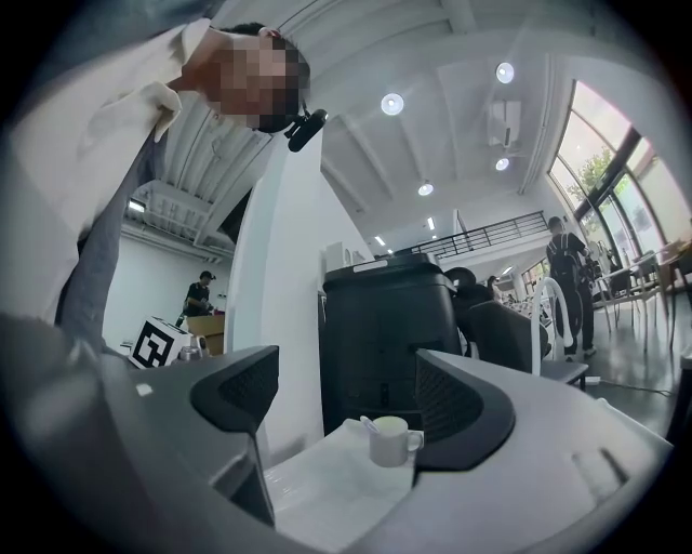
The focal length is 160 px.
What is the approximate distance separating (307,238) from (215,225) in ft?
8.426

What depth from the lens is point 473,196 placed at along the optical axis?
14.578 ft

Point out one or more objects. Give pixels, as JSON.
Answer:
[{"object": "toothbrush", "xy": [368, 425]}]

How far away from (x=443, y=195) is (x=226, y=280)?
719.1 centimetres

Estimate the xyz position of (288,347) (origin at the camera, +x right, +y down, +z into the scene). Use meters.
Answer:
(-0.183, 0.230, 0.466)

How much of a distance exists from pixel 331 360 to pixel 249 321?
35.0 centimetres

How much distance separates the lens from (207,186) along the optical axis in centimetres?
169.1

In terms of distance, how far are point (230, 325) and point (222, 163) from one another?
1842 millimetres

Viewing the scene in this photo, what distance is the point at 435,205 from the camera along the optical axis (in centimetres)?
517.4

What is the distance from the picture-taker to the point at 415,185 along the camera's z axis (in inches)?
198.71

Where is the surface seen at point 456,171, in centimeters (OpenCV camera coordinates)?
(356.9, -332.9, 420.2)

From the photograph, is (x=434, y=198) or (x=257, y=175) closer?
(x=257, y=175)

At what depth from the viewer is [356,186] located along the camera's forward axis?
17.402 feet

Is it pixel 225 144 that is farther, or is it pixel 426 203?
pixel 426 203

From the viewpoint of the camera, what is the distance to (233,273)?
123.2 cm

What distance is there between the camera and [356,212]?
6.386m

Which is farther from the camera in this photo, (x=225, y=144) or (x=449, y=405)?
(x=225, y=144)

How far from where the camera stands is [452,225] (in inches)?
214.93
